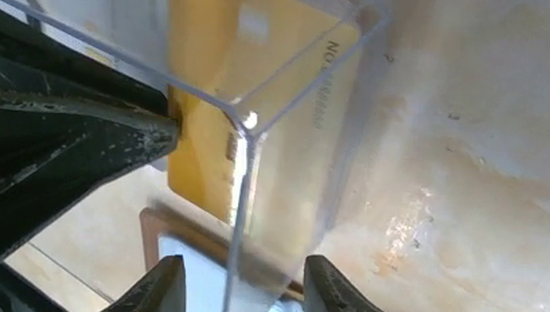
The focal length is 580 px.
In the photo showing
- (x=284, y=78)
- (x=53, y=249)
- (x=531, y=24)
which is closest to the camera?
(x=531, y=24)

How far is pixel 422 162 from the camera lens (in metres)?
0.162

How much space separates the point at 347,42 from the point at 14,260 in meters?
0.327

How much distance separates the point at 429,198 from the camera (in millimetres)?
167

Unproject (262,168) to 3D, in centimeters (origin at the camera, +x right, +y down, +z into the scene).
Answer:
(-0.3, 0.4, 15.6)

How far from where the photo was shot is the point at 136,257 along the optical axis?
11.19 inches

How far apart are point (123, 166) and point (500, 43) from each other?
10.3 cm

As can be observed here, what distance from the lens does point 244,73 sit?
160mm

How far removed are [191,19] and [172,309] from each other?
0.286 ft

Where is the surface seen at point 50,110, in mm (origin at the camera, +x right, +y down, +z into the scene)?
(-52, -10, 133)

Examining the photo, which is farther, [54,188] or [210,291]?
[210,291]

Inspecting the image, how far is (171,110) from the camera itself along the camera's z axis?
0.581 ft

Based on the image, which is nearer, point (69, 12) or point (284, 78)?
point (284, 78)

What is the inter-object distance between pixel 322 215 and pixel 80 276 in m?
0.203

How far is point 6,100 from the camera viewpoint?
0.121 m

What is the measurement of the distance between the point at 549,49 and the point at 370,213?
0.074 metres

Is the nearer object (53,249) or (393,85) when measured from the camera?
(393,85)

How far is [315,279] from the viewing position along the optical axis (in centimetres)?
12.3

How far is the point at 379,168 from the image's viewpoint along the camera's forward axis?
0.172 meters

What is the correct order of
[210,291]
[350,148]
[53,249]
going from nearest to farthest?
[350,148] → [210,291] → [53,249]

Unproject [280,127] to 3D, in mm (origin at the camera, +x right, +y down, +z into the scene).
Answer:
(1, -7, 151)

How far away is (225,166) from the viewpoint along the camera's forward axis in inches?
6.84
